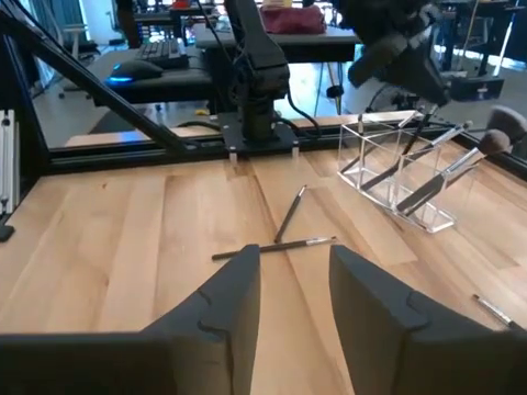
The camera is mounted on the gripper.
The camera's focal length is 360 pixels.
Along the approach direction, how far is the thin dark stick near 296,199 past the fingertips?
35.9 cm more.

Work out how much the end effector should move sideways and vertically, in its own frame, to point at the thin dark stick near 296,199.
The gripper should go 3.4 cm right and 11.5 cm down.

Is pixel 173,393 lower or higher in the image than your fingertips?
In the image, pixel 173,393 appears lower than the fingertips.

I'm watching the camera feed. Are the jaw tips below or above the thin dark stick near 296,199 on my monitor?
In the image, the jaw tips are below the thin dark stick near 296,199.

